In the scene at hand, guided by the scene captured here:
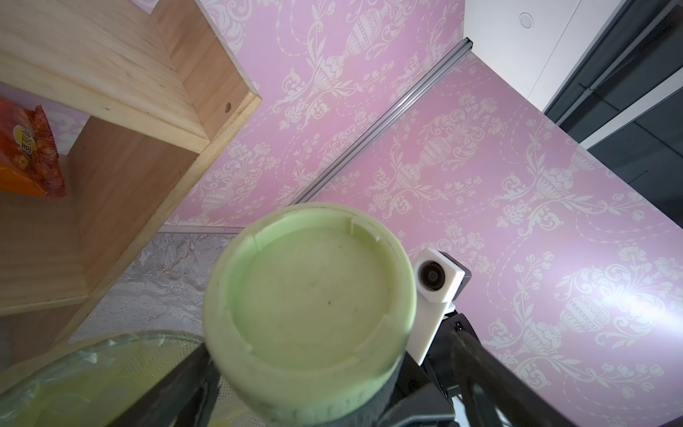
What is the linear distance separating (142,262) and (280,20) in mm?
548

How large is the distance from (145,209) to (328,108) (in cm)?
53.9

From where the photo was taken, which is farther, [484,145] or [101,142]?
[484,145]

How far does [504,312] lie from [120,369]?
81.7 centimetres

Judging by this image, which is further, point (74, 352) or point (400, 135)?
point (400, 135)

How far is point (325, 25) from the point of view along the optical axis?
0.480 meters

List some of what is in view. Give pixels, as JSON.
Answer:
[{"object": "pale-green lid", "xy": [310, 292]}]

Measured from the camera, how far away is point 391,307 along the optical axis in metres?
0.085

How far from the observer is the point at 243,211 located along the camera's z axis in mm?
815

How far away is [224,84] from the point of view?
193mm

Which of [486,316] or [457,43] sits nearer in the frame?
[486,316]

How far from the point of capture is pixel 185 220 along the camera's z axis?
68.1 cm

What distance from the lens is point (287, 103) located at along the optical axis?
0.572m

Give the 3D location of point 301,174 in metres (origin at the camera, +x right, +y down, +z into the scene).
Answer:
(-0.131, -0.116, 0.846)

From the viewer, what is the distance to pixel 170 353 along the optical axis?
0.240 meters

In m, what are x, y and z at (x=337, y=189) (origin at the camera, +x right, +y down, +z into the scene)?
(-0.006, -0.072, 0.925)

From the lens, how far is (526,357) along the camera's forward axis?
2.112 ft

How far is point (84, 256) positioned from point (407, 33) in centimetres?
75.1
